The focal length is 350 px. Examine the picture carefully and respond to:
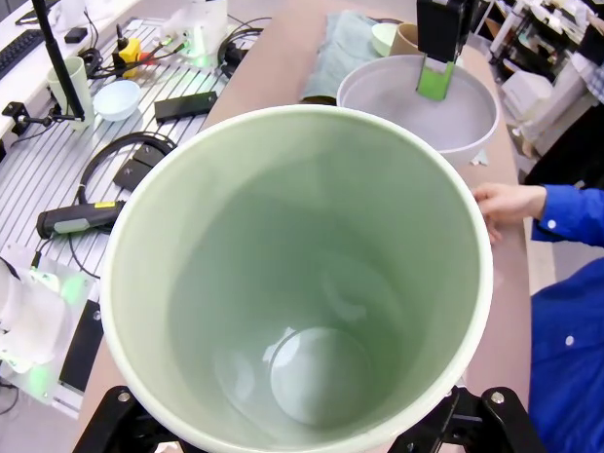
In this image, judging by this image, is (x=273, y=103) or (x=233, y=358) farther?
(x=273, y=103)

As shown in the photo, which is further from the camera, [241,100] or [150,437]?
[241,100]

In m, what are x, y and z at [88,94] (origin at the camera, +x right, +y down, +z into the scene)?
(-0.465, -0.291, 0.634)

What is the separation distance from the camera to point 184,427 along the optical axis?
0.061m

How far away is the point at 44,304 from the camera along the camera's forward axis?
1.412ft

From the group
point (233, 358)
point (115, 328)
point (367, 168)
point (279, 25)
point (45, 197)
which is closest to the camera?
point (115, 328)

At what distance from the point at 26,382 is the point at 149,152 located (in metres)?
0.499

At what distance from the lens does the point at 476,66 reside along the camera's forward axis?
2.708 feet

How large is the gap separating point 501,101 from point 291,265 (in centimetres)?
281.2

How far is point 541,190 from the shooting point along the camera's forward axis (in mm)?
483

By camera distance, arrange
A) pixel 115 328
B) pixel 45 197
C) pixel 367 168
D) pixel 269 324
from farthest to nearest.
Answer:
pixel 45 197 → pixel 269 324 → pixel 367 168 → pixel 115 328

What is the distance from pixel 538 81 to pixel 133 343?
2854mm

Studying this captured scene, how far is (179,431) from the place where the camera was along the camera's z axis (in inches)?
2.37

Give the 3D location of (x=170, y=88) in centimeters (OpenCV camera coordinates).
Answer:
(-32.1, -34.0, 78.2)

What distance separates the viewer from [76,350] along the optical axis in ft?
1.536

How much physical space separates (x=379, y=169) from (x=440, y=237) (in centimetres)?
3.0

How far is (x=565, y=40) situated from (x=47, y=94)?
315.5 centimetres

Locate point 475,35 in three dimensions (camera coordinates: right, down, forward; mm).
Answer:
(1709, -1909, 2852)

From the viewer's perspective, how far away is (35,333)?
0.400m

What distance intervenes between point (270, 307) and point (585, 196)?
1.900ft

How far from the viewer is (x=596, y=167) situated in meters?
1.427

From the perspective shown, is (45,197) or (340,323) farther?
(45,197)

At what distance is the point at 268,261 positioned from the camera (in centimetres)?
15.3
